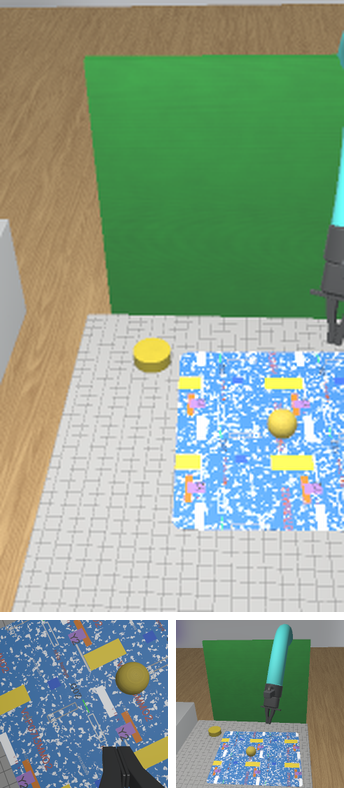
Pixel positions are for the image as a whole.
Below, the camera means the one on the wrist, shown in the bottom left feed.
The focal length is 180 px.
- what depth is the spot at pixel (150, 647) at
Round it.
- approximately 27 cm
- Looking at this photo, what's the depth of the spot at pixel (128, 727)? Round it.
- approximately 26 cm
- I'd like the distance from the camera to the ball at (132, 678). Round it.
- approximately 22 cm
- Can you tell me which is farther away, the spot at pixel (140, 624) or the spot at pixel (128, 681)?
- the spot at pixel (140, 624)
- Compute the depth of the spot at pixel (154, 699) in camera coordinates. Round it.
- approximately 26 cm
